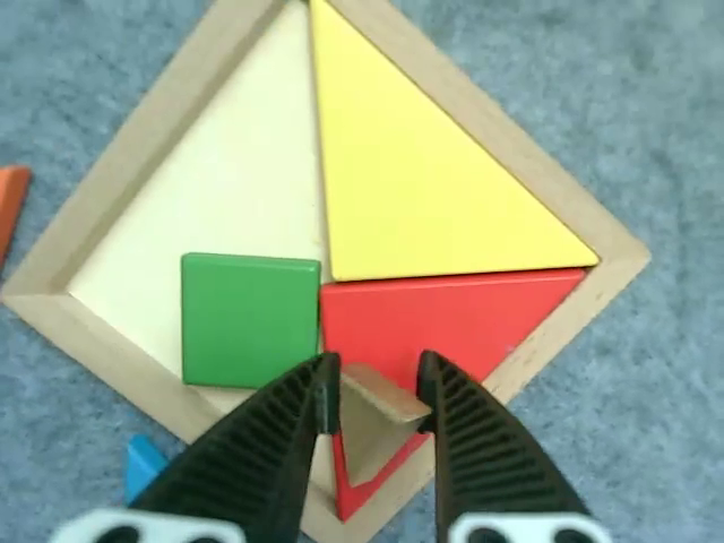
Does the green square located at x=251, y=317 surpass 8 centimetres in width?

No

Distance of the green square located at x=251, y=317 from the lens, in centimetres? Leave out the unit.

13.3

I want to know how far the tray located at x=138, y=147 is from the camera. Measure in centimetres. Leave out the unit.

12.7

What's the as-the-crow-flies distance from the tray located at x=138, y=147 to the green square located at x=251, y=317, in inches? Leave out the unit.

2.0

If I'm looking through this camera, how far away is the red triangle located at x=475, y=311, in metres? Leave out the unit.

0.131

